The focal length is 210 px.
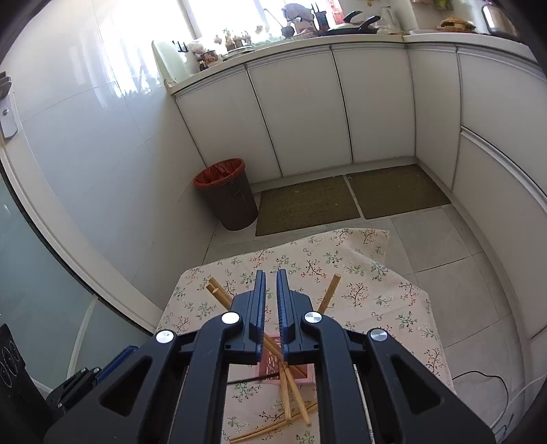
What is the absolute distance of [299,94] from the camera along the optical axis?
84.2 centimetres

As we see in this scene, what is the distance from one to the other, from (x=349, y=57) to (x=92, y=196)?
113.0cm

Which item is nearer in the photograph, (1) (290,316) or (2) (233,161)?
(1) (290,316)

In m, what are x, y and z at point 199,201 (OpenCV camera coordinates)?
(-0.359, -0.123, 1.031)

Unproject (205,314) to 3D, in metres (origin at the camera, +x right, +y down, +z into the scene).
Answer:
(-0.150, 0.208, 0.444)

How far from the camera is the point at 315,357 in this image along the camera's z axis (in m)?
0.07

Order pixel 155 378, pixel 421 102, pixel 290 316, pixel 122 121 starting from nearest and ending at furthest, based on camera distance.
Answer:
pixel 155 378
pixel 290 316
pixel 122 121
pixel 421 102

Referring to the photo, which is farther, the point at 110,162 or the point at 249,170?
the point at 249,170

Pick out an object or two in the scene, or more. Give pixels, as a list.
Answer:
- holder (290, 368)

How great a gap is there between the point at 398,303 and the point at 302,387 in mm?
234

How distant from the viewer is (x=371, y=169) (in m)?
1.09

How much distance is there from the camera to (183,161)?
926 millimetres

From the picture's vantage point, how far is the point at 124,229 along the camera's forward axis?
1.814 ft

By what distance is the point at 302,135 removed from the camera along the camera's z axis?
3.236 feet

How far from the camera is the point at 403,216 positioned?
0.80 metres

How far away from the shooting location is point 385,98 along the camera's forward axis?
0.79m

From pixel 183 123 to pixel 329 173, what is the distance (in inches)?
33.70

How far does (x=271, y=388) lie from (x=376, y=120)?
1.15m
